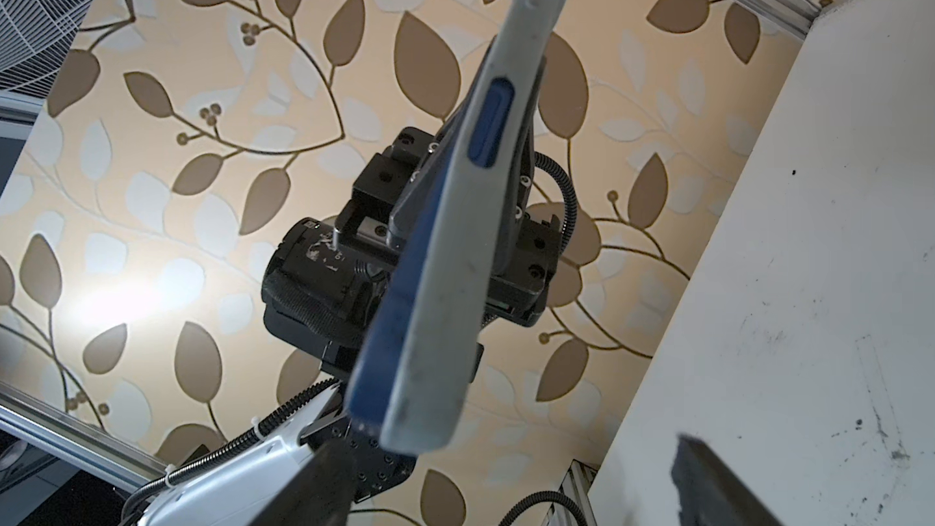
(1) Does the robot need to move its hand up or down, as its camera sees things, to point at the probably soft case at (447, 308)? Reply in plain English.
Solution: Up, in its own frame.
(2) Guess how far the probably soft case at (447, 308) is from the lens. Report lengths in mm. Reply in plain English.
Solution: The depth is 71 mm.
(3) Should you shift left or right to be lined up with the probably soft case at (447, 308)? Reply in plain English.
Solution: Left, no doubt.
